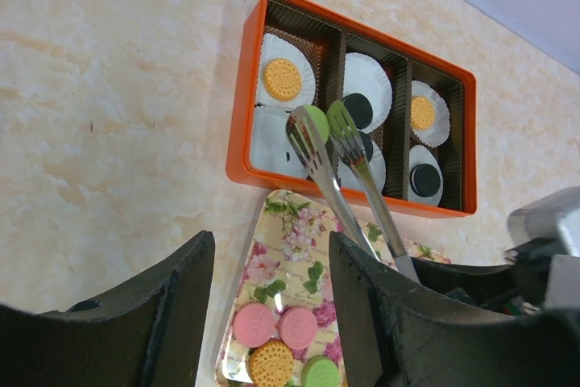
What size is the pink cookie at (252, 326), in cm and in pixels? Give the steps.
Actual span ≈ 4.3 cm
Edges: (245, 345), (261, 304)
Span in pixels = √((261 - 245)² + (345 - 304)²) = 44 px
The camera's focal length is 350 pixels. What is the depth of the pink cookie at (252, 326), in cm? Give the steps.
Distance = focal length · actual span / span in pixels = 350 · 4.3 / 44 = 34.2 cm
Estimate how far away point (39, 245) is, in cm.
29.6
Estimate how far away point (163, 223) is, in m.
0.34
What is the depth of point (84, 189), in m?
0.32
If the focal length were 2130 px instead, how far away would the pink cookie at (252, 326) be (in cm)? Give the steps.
Distance = focal length · actual span / span in pixels = 2130 · 4.3 / 44 = 208.2 cm
